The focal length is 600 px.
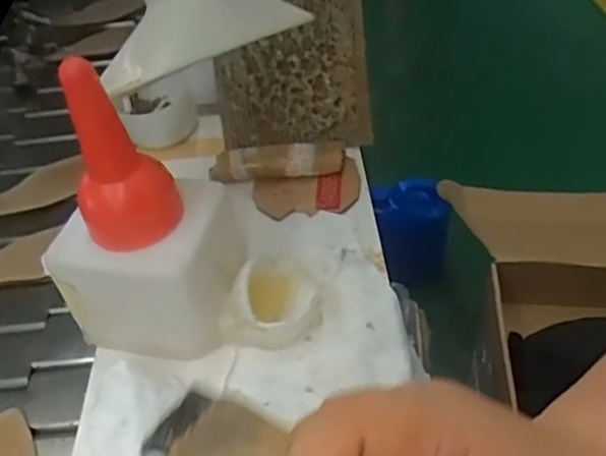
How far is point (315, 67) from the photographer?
63.0cm

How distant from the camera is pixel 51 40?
0.981m

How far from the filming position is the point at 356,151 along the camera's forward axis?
2.173ft

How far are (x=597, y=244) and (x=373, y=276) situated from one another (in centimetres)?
62.7

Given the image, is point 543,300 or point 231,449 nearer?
point 231,449

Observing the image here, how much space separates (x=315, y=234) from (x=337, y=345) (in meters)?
0.124

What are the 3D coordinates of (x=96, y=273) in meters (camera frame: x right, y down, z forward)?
(-0.152, 0.033, 0.441)

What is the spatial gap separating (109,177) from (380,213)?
0.889 m

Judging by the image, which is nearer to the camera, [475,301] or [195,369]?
[195,369]

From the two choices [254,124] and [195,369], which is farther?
[254,124]

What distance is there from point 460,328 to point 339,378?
81.5cm

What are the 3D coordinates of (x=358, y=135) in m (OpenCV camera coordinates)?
(0.061, -0.102, 0.666)

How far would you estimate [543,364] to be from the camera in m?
0.662

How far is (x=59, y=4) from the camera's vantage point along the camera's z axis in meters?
1.162

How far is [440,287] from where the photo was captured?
1289 mm

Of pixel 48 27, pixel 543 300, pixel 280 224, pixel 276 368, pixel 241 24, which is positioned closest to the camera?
pixel 241 24

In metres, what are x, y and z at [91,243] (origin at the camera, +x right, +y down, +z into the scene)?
(-0.156, 0.012, 0.442)

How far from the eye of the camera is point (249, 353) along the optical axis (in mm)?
495

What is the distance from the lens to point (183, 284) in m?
0.440

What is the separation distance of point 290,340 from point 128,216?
6.25 inches

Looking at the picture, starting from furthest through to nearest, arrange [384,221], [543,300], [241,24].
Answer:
[384,221], [543,300], [241,24]

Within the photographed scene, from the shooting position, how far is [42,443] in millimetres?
514

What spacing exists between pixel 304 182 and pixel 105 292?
252 millimetres
